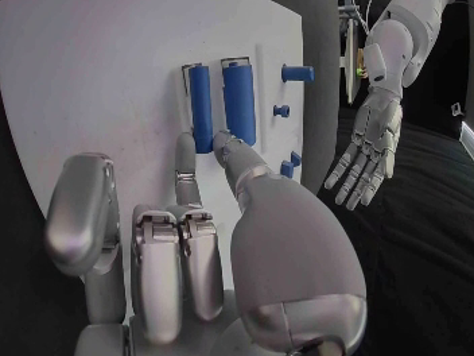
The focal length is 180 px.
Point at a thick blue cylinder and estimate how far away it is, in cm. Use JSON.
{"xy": [239, 80], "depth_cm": 14.3}
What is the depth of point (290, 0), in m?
0.239
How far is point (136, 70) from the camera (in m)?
0.110
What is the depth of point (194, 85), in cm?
12.1
